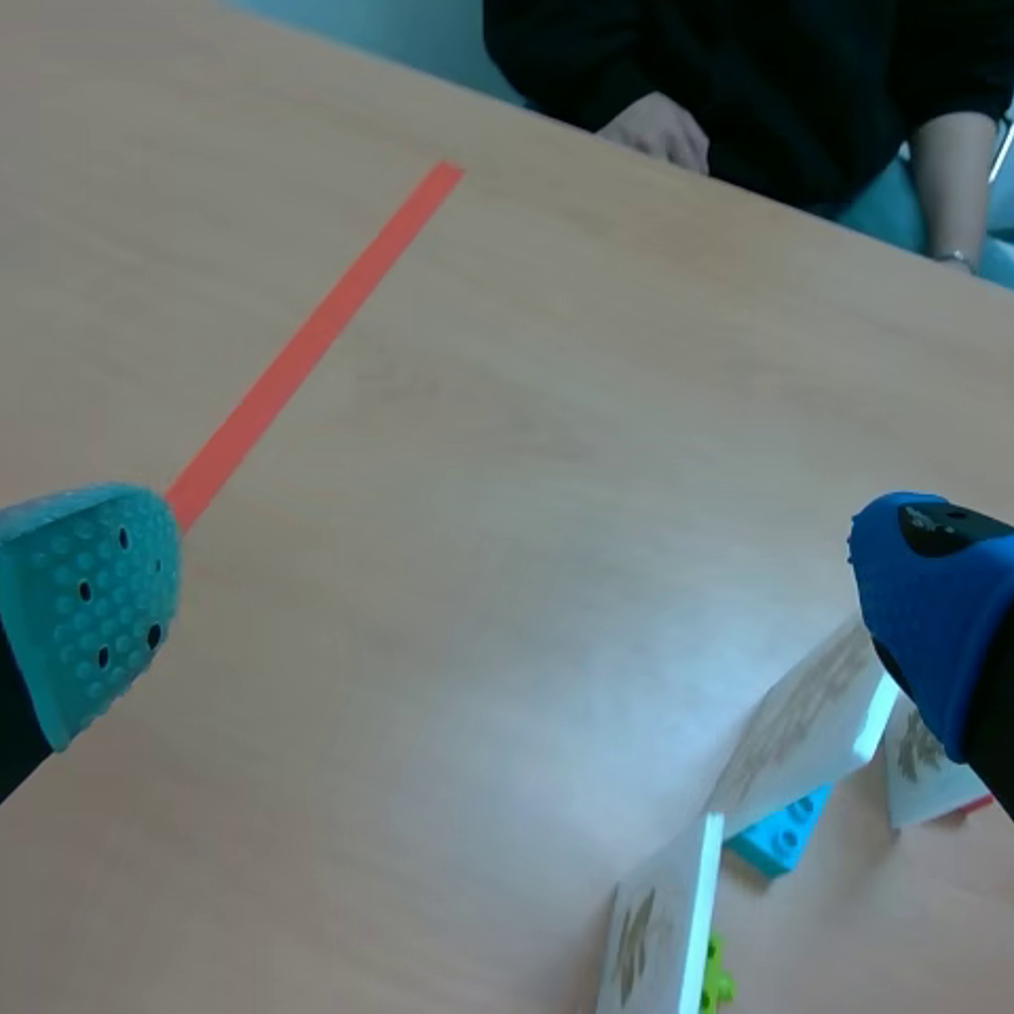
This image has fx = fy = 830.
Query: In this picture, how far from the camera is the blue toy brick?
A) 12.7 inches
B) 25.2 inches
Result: A)
